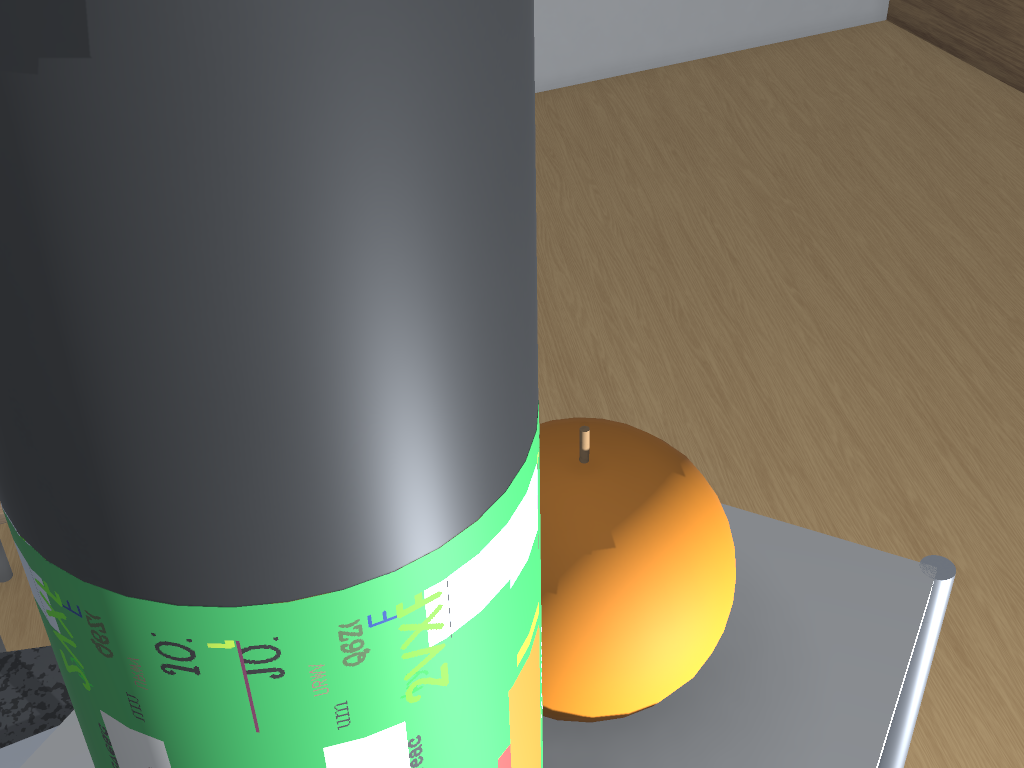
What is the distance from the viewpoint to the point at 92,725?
0.688 feet

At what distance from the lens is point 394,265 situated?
0.152m

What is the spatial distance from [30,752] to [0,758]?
0.024 metres

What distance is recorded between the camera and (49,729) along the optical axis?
3.494ft

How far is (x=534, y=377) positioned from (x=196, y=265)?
0.224 feet

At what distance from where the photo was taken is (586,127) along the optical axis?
338.6 centimetres

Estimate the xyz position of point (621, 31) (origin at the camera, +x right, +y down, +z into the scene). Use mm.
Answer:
(309, -996, 3574)

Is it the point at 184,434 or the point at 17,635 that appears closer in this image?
the point at 184,434

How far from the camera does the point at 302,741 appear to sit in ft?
0.633

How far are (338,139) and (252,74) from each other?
0.49 inches

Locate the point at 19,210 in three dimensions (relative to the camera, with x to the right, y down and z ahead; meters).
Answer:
(-0.054, -0.019, 0.139)

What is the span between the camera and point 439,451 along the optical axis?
0.568ft

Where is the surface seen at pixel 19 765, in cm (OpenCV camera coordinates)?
(-40.4, 31.3, 103.7)

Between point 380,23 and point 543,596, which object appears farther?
point 543,596

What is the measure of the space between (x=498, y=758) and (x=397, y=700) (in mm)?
38

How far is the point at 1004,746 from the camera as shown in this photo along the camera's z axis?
1783mm

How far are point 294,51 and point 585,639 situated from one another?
0.201 metres

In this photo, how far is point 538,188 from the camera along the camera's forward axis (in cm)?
312.0

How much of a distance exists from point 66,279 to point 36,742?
1023mm

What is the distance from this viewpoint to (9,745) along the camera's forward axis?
1053 millimetres

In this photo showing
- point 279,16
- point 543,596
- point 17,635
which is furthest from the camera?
point 17,635

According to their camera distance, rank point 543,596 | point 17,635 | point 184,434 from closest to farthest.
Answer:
point 184,434, point 543,596, point 17,635
